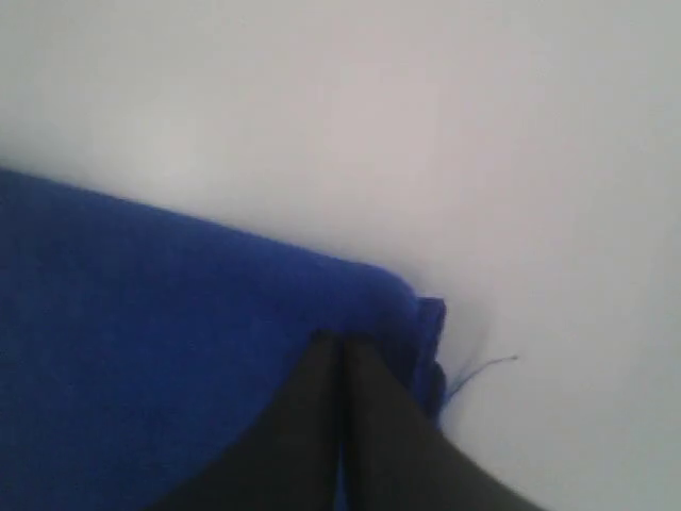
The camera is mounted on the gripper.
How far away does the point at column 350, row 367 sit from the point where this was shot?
3.9 in
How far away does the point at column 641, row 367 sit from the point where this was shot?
5.2 in
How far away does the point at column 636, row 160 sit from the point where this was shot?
5.4 in
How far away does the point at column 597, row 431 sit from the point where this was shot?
5.3 in
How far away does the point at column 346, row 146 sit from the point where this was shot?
5.9 in
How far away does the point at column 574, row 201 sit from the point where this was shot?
5.5 in
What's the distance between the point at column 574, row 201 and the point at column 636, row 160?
0.7 in
